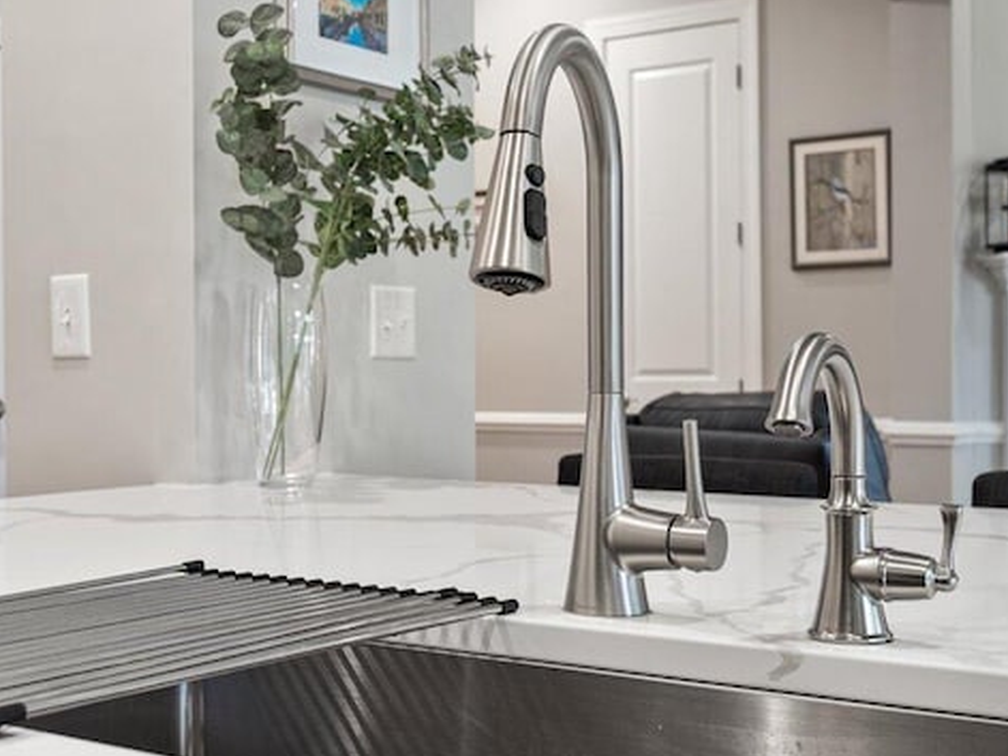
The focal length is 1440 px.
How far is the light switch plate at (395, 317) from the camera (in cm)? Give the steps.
Edges: (392, 285), (392, 359)
Real size ≈ 11.5 cm
Size in the image = 359 - 285 = 74 px
Distance = focal length × real size / size in the image = 1440 × 11.5 / 74 = 223.8 cm
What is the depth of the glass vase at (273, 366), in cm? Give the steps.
Edges: (287, 280), (287, 485)
Real size ≈ 27.1 cm
Size in the image = 485 - 280 = 205 px
Distance = focal length × real size / size in the image = 1440 × 27.1 / 205 = 190.4 cm
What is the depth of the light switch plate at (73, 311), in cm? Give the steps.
Edges: (69, 273), (71, 359)
Real size ≈ 12.1 cm
Size in the image = √((71 - 69)² + (359 - 273)²) = 86 px
Distance = focal length × real size / size in the image = 1440 × 12.1 / 86 = 202.6 cm
